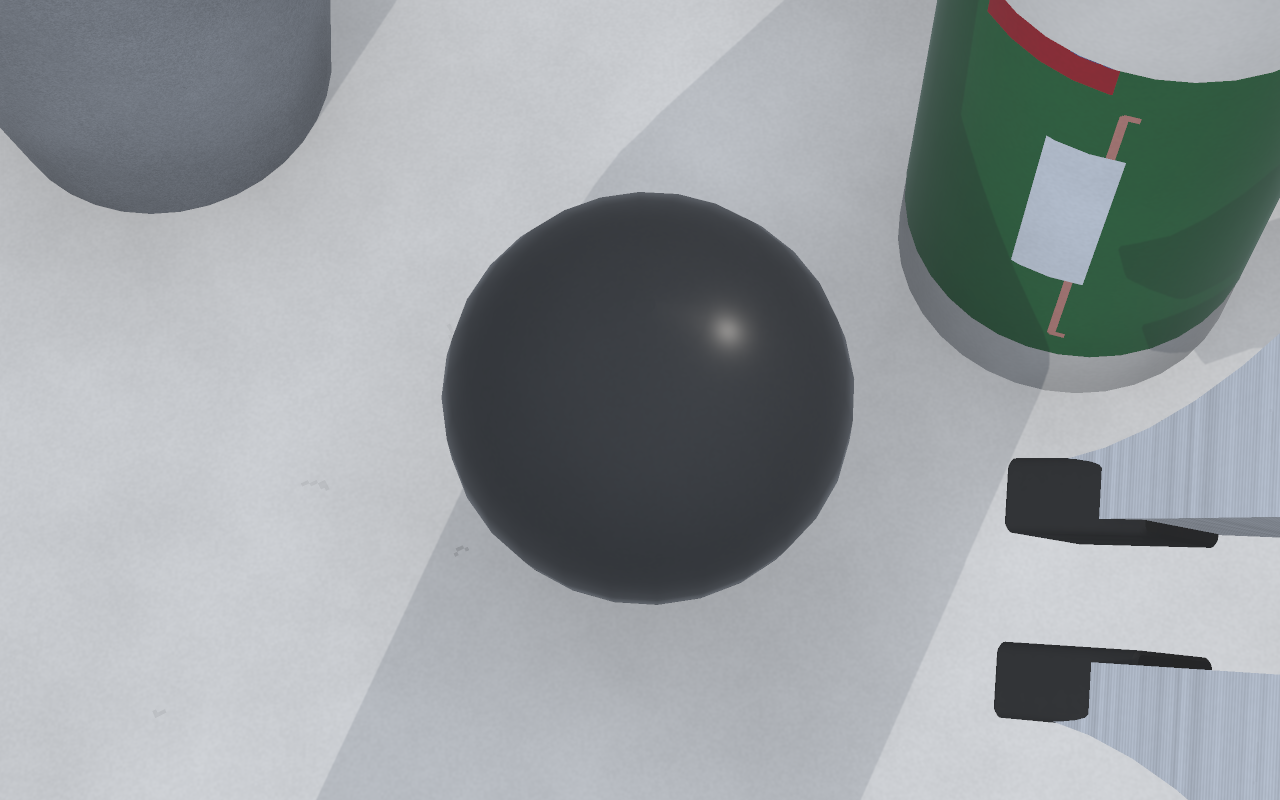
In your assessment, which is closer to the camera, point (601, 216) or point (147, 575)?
point (601, 216)

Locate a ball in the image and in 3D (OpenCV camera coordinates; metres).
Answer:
(648,398), at (0.001, 0.000, 0.314)

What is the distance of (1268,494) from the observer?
9.03 inches

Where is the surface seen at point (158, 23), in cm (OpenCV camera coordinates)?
(-7.6, -5.9, 33.5)

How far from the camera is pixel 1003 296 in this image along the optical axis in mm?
360

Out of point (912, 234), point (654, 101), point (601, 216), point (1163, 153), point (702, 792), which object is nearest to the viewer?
point (1163, 153)

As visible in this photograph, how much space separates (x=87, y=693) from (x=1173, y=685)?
19.9 cm

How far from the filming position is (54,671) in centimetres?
36.5

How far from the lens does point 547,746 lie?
35.8cm

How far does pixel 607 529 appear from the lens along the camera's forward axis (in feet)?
1.054

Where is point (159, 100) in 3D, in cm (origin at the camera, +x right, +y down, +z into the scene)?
(-8.1, -5.0, 35.8)

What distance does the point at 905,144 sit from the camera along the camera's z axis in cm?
40.5

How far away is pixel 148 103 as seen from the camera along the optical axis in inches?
14.09

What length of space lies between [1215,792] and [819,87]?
0.209 metres

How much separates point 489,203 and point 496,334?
81 millimetres

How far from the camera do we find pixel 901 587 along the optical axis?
0.368 m

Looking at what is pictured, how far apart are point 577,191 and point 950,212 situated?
0.263ft
